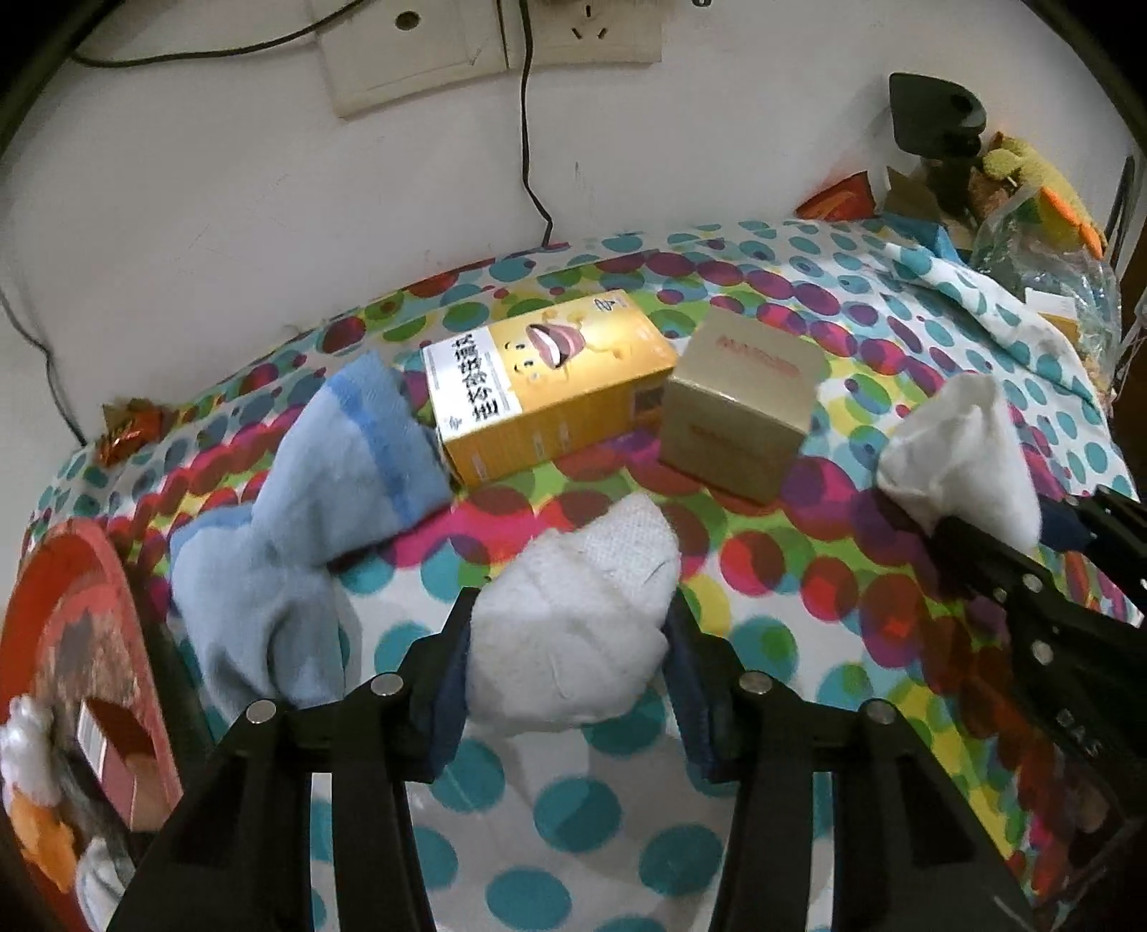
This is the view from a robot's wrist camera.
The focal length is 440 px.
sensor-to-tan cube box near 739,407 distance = 11.5 cm
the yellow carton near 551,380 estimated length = 8.4 cm
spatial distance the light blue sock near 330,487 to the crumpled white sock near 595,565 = 8.3 cm
